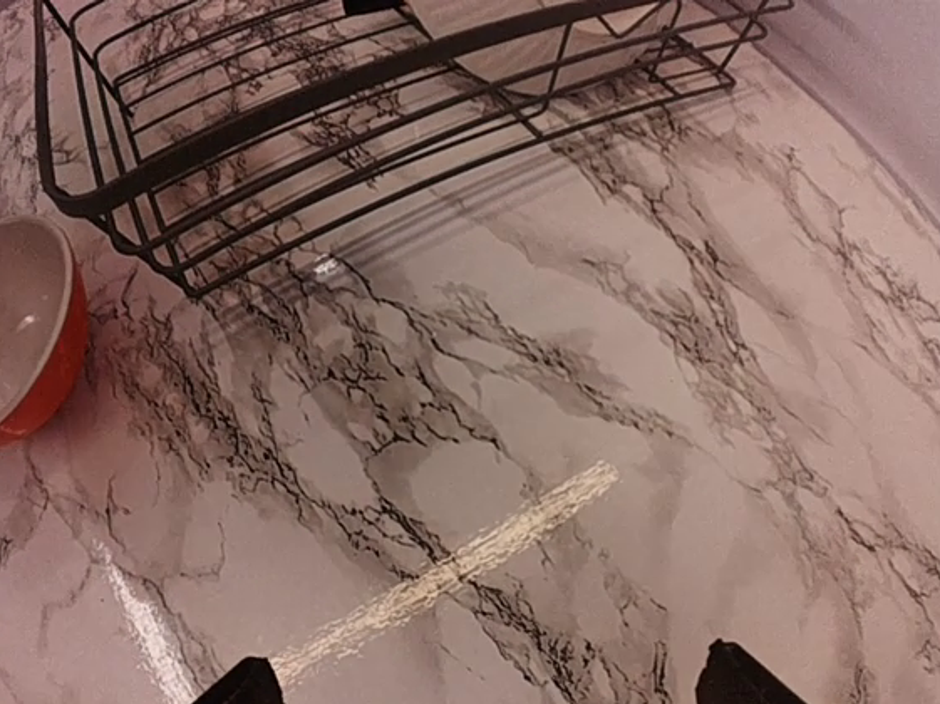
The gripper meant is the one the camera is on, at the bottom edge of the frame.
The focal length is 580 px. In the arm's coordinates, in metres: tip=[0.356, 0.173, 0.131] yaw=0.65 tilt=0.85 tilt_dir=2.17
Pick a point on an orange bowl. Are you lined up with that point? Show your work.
Orange bowl: at (20, 297)
Where the gripper would land if lowered vertically: (467, 653)
Error right in the picture ≈ -0.236 m
Error up in the picture ≈ 0.149 m
Picture right, in the arm's axes = (cos(yaw), sin(yaw)) = (cos(0.65), sin(0.65)) = (0.796, 0.605)
Picture up, in the arm's axes = (-sin(yaw), cos(yaw)) = (-0.605, 0.796)
Move = error right × picture right + error up × picture up = -0.236 × (0.796, 0.605) + 0.149 × (-0.605, 0.796) = (-0.278, -0.024) m
Target = tip + move = (0.356, 0.173) + (-0.278, -0.024) = (0.078, 0.149) m
Length of the move = √((-0.278)² + (-0.024)²) = 0.279 m
Lined up (within 0.02 m)? 0.279 ≥ 0.02, so no
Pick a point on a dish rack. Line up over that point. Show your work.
Dish rack: at (218, 133)
Where the gripper would land if lowered vertically: (467, 653)
Error right in the picture ≈ -0.080 m
Error up in the picture ≈ 0.141 m
Picture right, in the arm's axes = (cos(yaw), sin(yaw)) = (cos(0.65), sin(0.65)) = (0.796, 0.605)
Picture up, in the arm's axes = (-sin(yaw), cos(yaw)) = (-0.605, 0.796)
Move = error right × picture right + error up × picture up = -0.080 × (0.796, 0.605) + 0.141 × (-0.605, 0.796) = (-0.149, 0.064) m
Target = tip + move = (0.356, 0.173) + (-0.149, 0.064) = (0.207, 0.237) m
Length of the move = √((-0.149)² + 0.064²) = 0.162 m
Lined up already (within 0.02 m)? 0.162 ≥ 0.02, so no
